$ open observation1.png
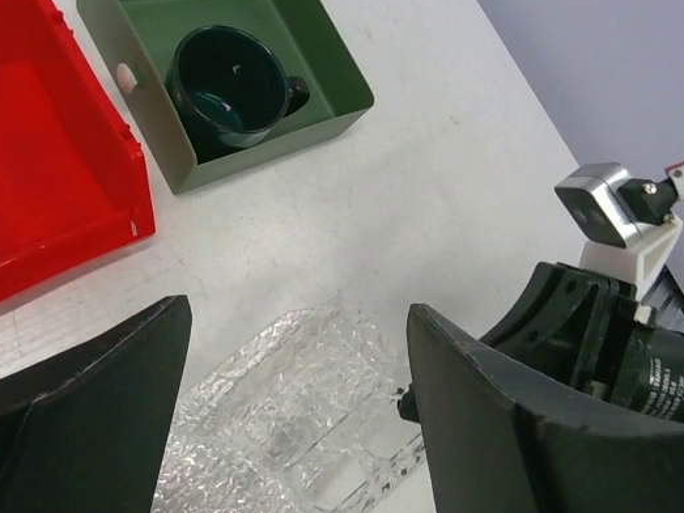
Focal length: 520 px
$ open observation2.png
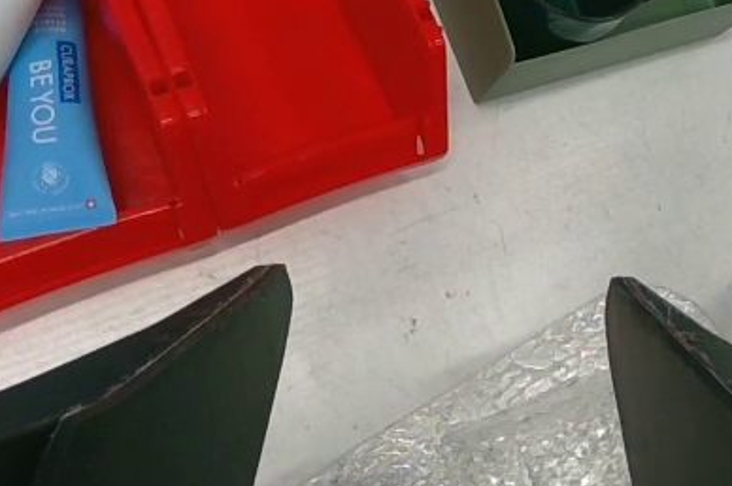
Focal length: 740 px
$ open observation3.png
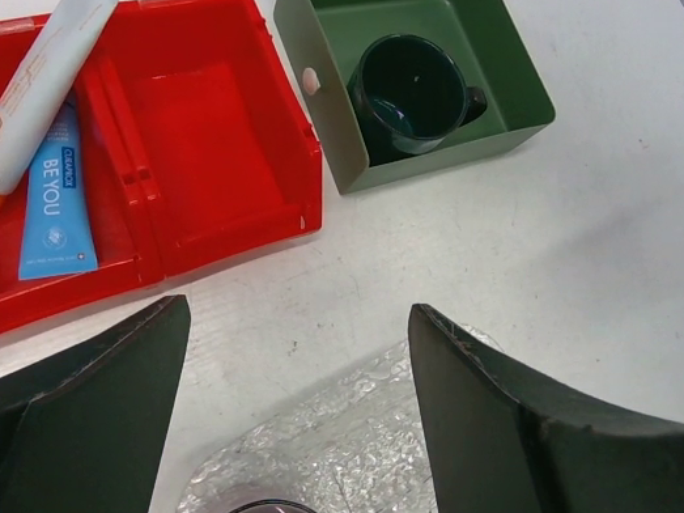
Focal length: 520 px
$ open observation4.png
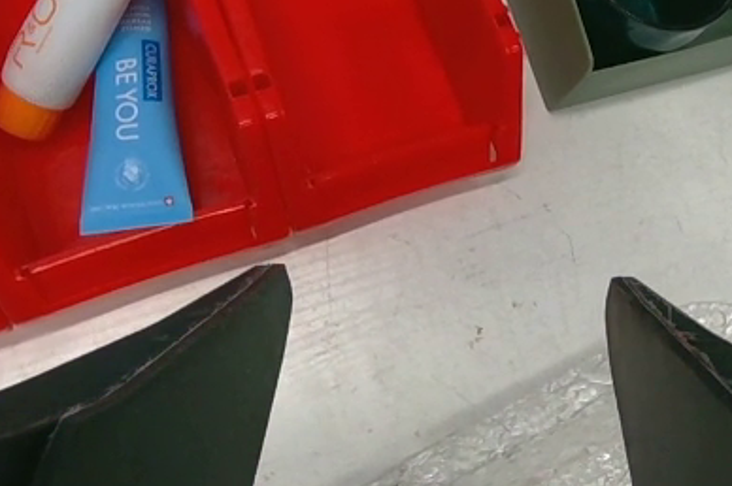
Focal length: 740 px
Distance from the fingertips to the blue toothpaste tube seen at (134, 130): 23.0 cm.
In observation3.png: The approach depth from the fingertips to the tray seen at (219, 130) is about 25.7 cm.
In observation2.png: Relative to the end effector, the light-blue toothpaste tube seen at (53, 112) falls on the left.
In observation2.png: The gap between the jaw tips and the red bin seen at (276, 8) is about 30.0 cm.
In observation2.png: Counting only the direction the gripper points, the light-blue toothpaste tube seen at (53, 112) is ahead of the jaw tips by 14.9 cm.
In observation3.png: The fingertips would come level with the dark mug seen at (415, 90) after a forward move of 29.2 cm.
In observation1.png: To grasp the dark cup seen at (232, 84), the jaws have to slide left.
